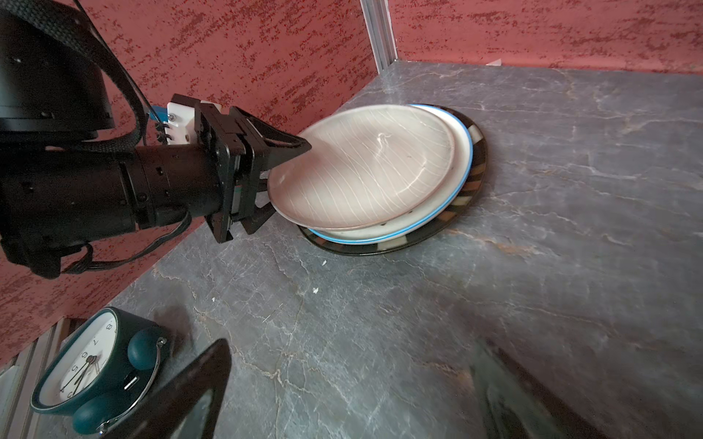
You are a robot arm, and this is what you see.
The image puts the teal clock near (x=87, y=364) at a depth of 23.6 cm.
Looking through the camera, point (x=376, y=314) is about 21.2 cm away.
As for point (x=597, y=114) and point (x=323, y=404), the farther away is point (x=597, y=114).
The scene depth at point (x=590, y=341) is 15.3 cm.
